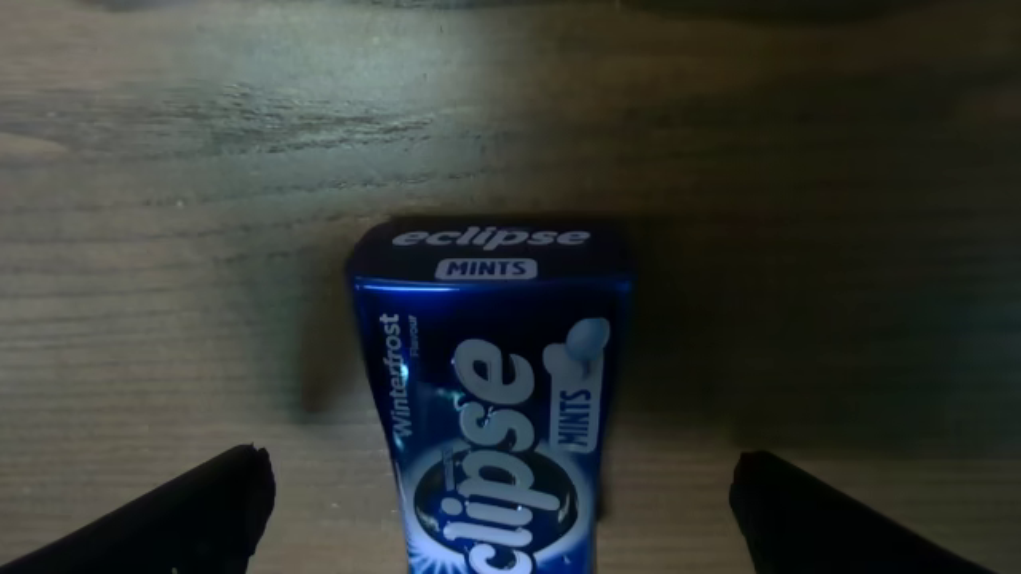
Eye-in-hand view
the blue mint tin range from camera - 0.072m
